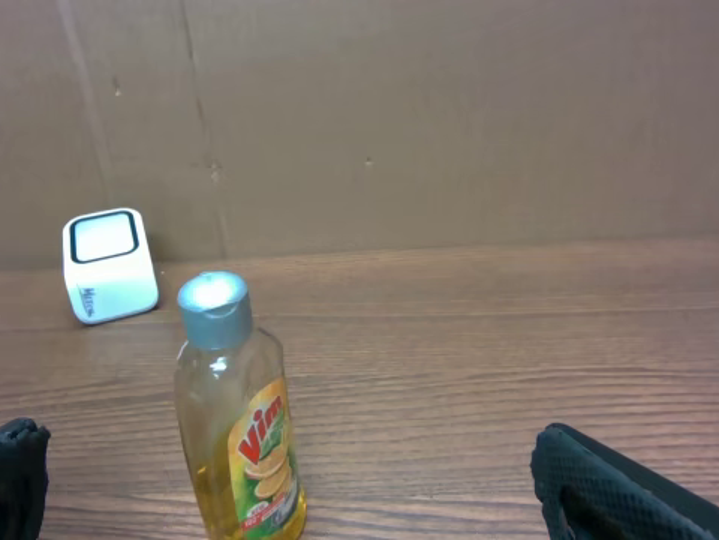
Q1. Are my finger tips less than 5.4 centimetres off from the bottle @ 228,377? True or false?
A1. False.

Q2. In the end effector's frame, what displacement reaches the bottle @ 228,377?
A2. 3.4 centimetres to the left / 6.3 centimetres down / 10.4 centimetres forward.

